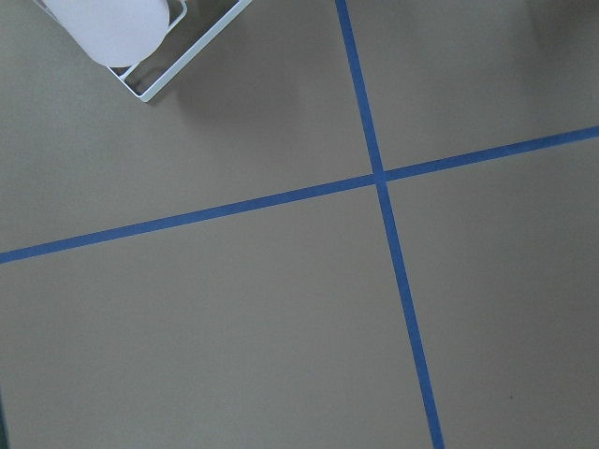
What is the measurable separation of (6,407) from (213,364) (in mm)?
209

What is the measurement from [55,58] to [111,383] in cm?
32.3

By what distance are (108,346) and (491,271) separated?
36.5 cm

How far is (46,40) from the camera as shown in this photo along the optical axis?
43.1cm

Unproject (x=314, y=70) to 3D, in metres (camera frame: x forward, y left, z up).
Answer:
(0.413, -0.014, 0.148)

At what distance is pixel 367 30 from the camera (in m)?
0.411

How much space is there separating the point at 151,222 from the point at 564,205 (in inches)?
15.10

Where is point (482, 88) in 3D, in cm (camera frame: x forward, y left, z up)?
(40.3, -16.9, 12.8)

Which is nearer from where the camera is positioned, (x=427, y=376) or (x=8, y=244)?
(x=427, y=376)

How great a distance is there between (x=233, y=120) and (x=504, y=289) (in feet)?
0.972

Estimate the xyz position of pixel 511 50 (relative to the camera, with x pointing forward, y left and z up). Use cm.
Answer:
(40.2, -19.6, 16.3)

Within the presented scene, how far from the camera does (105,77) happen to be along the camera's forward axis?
1.395 feet

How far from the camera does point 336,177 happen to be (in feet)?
1.338

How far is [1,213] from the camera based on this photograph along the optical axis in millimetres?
427

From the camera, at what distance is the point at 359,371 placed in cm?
39.9

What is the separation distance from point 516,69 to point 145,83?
0.349m

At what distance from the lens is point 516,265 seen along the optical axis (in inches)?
15.54

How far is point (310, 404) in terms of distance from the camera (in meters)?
0.401

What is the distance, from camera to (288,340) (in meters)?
0.404
